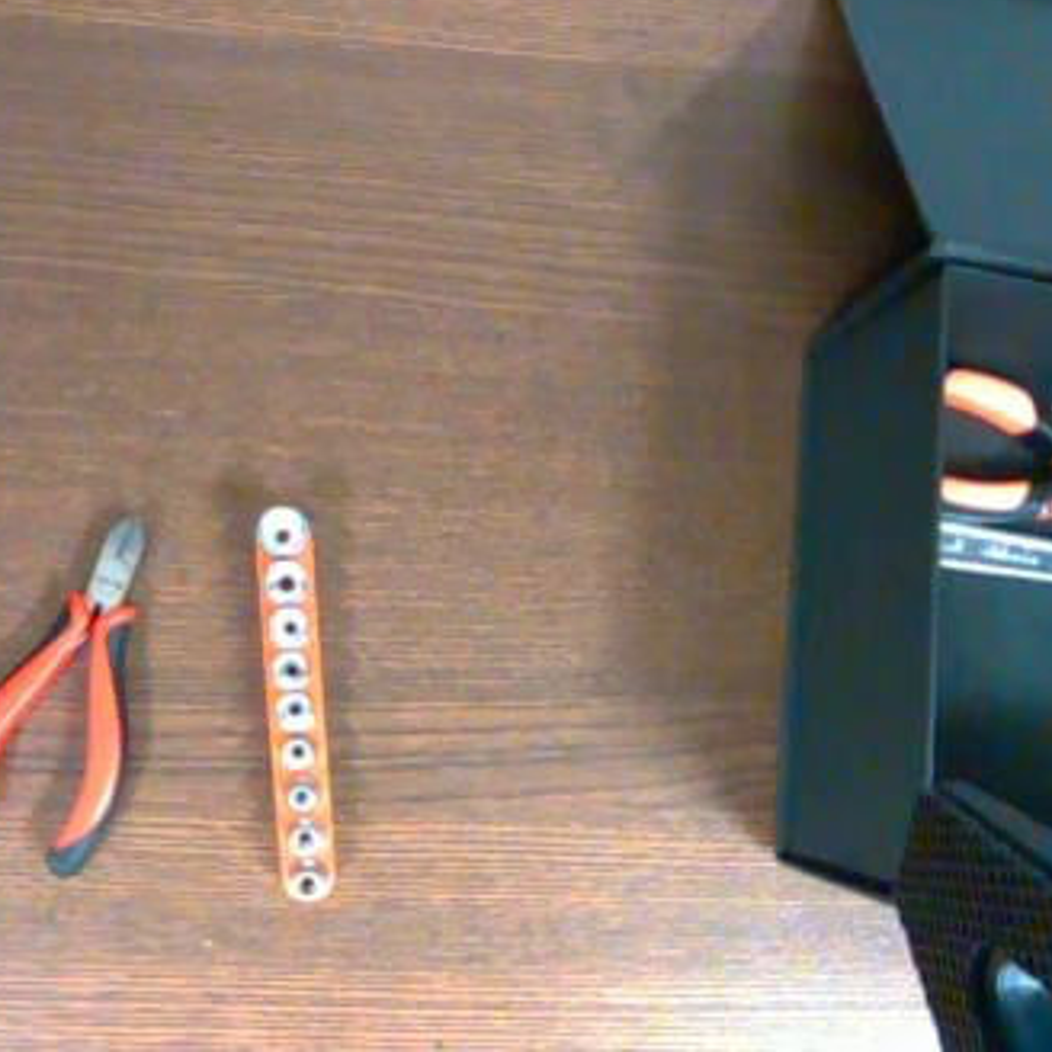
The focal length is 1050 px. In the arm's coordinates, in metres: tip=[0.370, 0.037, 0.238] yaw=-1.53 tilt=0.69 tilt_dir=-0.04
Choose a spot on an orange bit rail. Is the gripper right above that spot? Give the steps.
Orange bit rail: pixel (290, 707)
Spot straight below the gripper: (361, 758)
Gap right in the picture ≈ -0.023 m
Gap up in the picture ≈ 0.016 m
Picture right, in the arm's axes = (cos(yaw), sin(yaw)) = (cos(-1.53), sin(-1.53)) = (0.041, -0.999)
Picture up, in the arm's axes = (-sin(yaw), cos(yaw)) = (0.999, 0.041)
Move = gap right * picture right + gap up * picture up = -0.023 * (0.041, -0.999) + 0.016 * (0.999, 0.041) = (0.015, 0.024) m
New position = tip + move = (0.370, 0.037) + (0.015, 0.024) = (0.385, 0.061) m
Distance to move = sqrt(0.015^2 + 0.024^2) = 0.028 m
Lined up (within 0.02 m)? 0.028 >= 0.02, so no
